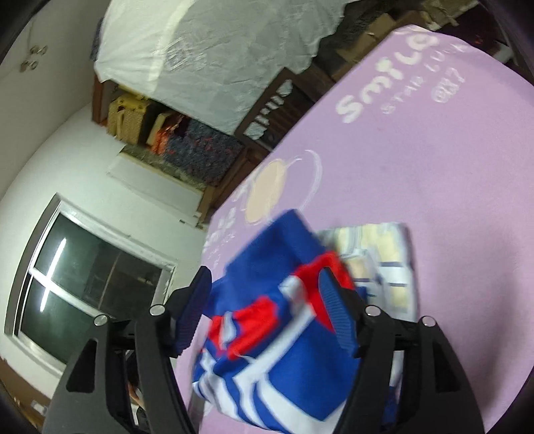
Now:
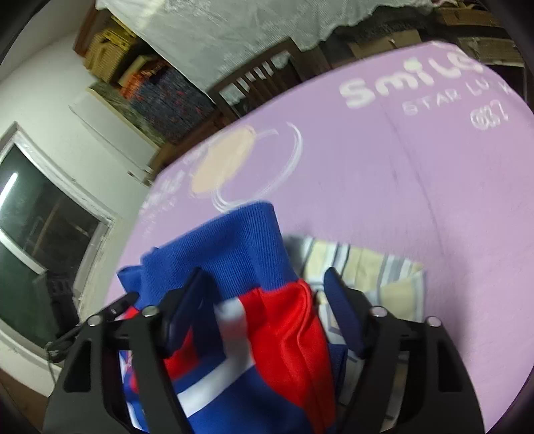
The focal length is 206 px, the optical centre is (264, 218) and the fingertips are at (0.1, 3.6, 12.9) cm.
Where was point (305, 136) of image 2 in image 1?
[322, 156]
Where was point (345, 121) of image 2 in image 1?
[346, 135]
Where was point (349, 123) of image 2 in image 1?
[348, 136]
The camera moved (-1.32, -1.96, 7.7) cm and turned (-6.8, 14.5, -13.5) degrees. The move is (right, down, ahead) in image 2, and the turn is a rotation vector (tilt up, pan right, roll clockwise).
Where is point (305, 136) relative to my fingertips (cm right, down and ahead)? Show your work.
In image 1: (322, 156)
Lens distortion: too large to triangulate
Depth by eye: about 23.9 cm
Right of the camera: about 5.2 cm
Down from the camera: about -10.3 cm
Offset = (right, down, depth) - fingertips = (5.2, -10.3, 23.9) - (0.1, 3.6, 12.9) = (5.1, -13.9, 11.0) cm
Between the fingers? no
